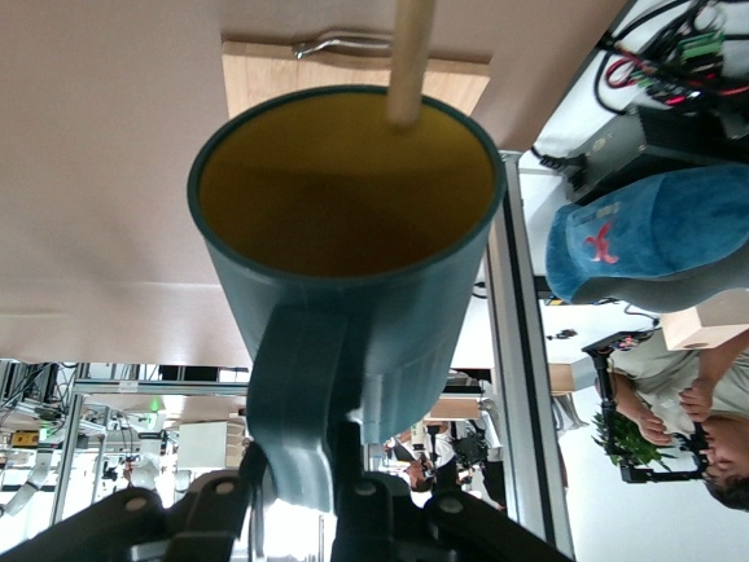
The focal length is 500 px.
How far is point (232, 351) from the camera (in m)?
1.495
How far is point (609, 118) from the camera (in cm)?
54.1
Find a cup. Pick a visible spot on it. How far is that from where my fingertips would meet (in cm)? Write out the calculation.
Where the fingertips would meet: pixel (306, 468), depth: about 16.4 cm
Cup: pixel (344, 222), depth: about 20.4 cm
Forward = object depth - fingertip depth = 20.4 - 16.4 = 4.0 cm
Right of the fingertips: about 1.3 cm
Down from the fingertips: about -8.5 cm
Straight-line distance = sqrt(forward^2 + right^2 + down^2) = sqrt(4.0^2 + 1.3^2 + (-8.5)^2) = 9.5 cm
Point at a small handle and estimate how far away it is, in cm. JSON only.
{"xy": [416, 49], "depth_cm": 14.5}
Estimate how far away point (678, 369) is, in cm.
162.0
